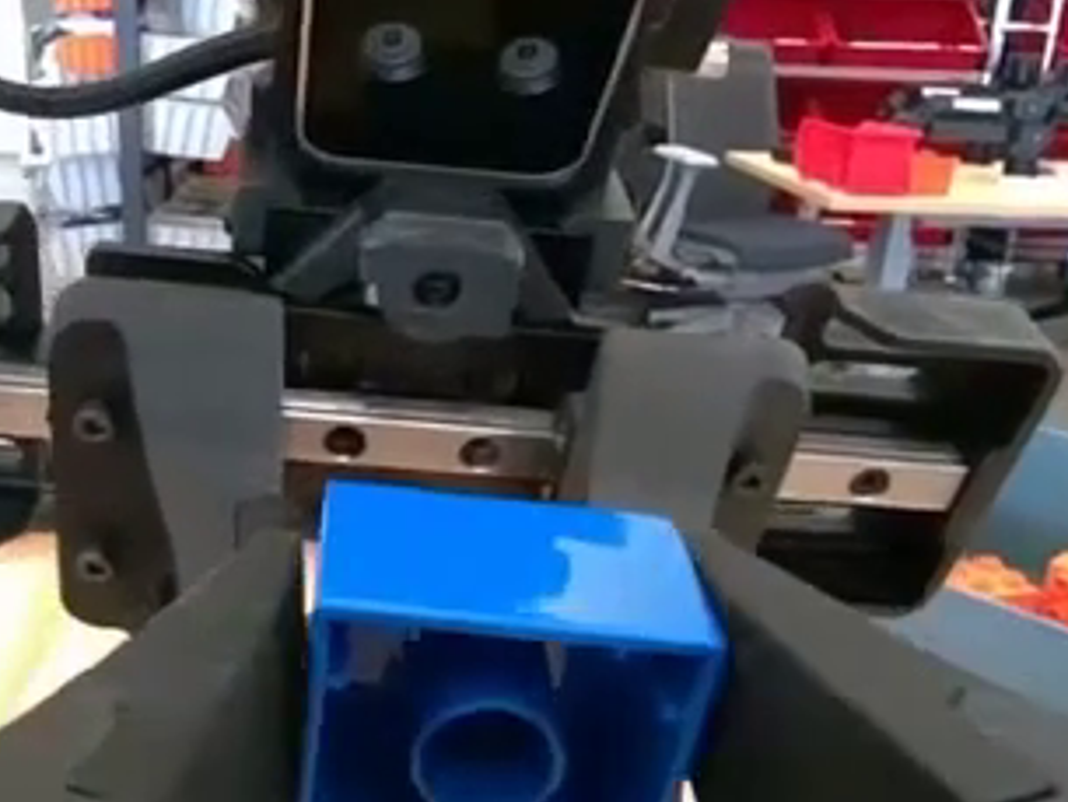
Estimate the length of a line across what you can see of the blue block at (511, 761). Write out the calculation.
Actual span ≈ 3.0 cm
Endpoints: (310, 741), (679, 779)
Span in the image = √((679 − 310)² + (779 − 741)²) = 371 px
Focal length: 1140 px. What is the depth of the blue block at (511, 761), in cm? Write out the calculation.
Depth = focal length × actual span ÷ span in the image = 1140 × 3.0 ÷ 371 = 9.2 cm
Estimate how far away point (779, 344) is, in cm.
15.0
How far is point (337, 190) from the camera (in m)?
0.165
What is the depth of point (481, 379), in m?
0.169
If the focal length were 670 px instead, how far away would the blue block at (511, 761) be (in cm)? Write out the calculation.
Depth = focal length × actual span ÷ span in the image = 670 × 3.0 ÷ 371 = 5.4 cm
